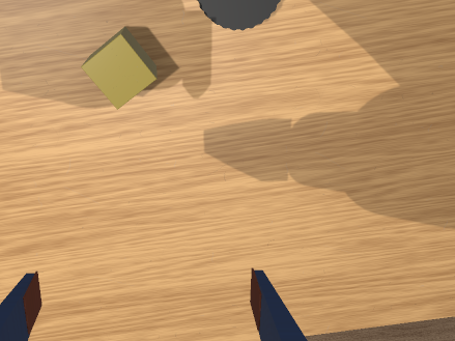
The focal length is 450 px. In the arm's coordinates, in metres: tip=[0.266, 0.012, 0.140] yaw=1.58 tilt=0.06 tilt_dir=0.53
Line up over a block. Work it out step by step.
Block: pixel (120, 68)
Spot straight below the gripper: (150, 115)
Gap right in the picture ≈ -0.017 m
Gap up in the picture ≈ 0.045 m
Picture right, in the arm's axes = (cos(yaw), sin(yaw)) = (cos(1.58), sin(1.58)) = (-0.009, 1.000)
Picture up, in the arm's axes = (-sin(yaw), cos(yaw)) = (-1.000, -0.009)
Move = gap right · picture right + gap up · picture up = -0.017 · (-0.009, 1.000) + 0.045 · (-1.000, -0.009) = (-0.045, -0.017) m
New position = tip + move = (0.266, 0.012) + (-0.045, -0.017) = (0.221, -0.005) m
Length of the move = √((-0.045)² + (-0.017)²) = 0.048 m
Already lined up (within 0.02 m)? 0.048 ≥ 0.02, so no
